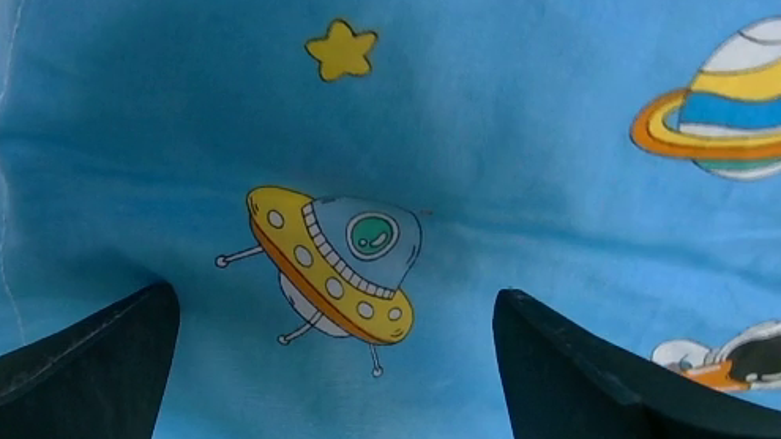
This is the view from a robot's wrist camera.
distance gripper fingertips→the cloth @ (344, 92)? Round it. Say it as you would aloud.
five centimetres

